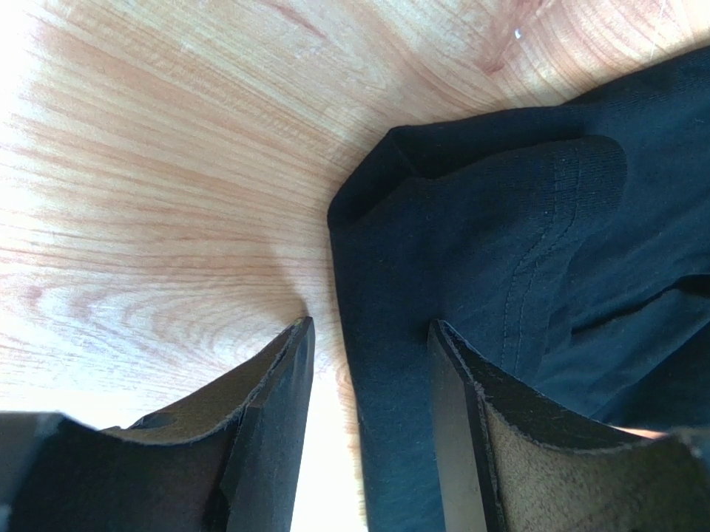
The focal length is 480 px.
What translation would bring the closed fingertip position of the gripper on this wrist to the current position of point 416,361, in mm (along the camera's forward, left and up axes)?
(16, -16, -13)

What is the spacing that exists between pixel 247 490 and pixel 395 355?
9.6 cm

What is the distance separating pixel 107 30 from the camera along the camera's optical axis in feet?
0.286

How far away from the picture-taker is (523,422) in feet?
0.239

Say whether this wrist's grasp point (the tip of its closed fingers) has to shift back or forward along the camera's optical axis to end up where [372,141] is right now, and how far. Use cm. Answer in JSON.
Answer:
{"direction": "back", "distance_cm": 2.5}

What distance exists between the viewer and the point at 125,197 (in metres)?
0.106

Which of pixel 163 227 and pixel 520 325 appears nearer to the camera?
pixel 163 227

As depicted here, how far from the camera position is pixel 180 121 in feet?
0.333

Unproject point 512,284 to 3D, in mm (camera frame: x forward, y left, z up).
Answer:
(159, -53, -6)

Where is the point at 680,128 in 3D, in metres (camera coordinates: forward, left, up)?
(0.169, -0.119, 0.050)

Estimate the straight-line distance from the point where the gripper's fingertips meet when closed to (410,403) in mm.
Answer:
45

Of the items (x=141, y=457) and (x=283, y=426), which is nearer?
(x=141, y=457)

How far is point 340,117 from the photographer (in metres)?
0.116

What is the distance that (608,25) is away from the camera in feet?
0.437

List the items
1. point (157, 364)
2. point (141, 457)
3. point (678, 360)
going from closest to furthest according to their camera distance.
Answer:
point (141, 457) < point (157, 364) < point (678, 360)

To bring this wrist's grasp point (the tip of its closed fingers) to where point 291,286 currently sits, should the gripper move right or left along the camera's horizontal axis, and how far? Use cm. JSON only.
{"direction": "left", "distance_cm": 2.3}

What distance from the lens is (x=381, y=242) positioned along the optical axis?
133 millimetres

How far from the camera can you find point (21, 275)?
0.350 feet

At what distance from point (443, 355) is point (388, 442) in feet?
0.302

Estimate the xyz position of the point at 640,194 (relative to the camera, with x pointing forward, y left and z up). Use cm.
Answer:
(18.2, -11.1, 2.8)

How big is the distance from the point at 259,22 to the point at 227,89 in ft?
0.049

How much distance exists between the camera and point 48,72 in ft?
0.287

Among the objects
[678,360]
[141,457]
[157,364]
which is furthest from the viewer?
[678,360]

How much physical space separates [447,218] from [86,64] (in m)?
0.090

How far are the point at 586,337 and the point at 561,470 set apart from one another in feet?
0.670

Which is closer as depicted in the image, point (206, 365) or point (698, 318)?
point (206, 365)

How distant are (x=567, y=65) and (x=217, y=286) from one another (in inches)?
4.61
